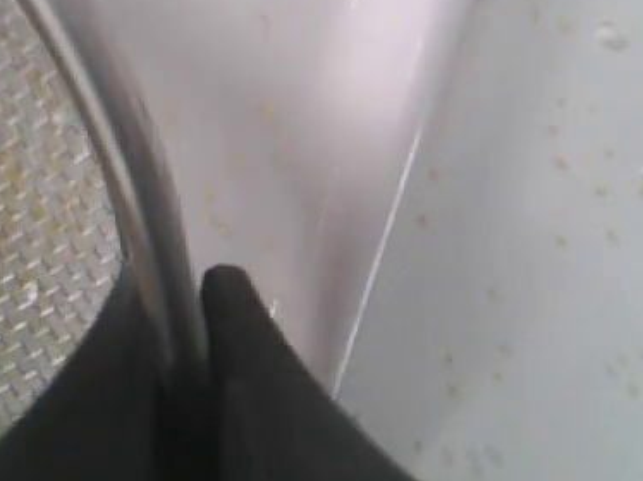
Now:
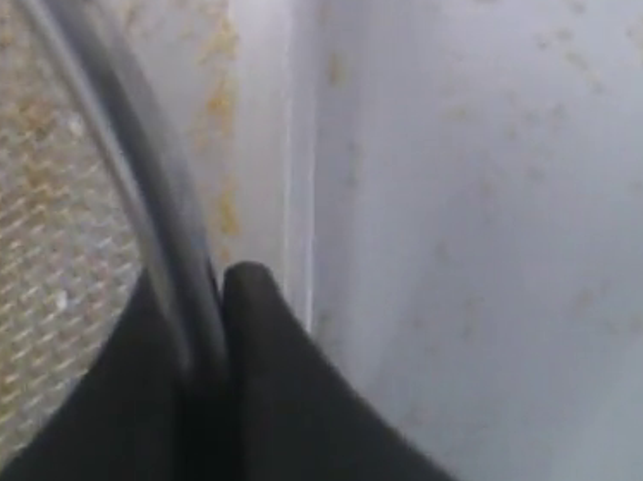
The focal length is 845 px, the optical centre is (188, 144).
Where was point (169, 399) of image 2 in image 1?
on the gripper
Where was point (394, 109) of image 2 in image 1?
[489, 143]
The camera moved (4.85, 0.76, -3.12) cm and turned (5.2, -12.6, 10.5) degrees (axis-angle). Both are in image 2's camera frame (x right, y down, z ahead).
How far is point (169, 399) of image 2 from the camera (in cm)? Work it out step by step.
Match in image 1: it moves with the camera, so can't triangulate
Depth ≈ 8.0 cm
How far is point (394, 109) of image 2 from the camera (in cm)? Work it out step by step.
Match in image 1: (489, 143)
Lens distortion: small
Without the rotation = (489, 143) rotated by (-5.2, 12.6, -10.5) degrees = (721, 144)
Disparity in x = 721 − 394 = 327 px
Pixels from centre = 721 − 188 = 533 px
Depth = (focal length × move right − pixels from centre × move ahead) ÷ disparity = (845 × 4.85 − 533 × (-3.12)) ÷ 327 = (4098.25 − (-1662.96)) ÷ 327 = 5761.21 ÷ 327 = 17.6 cm
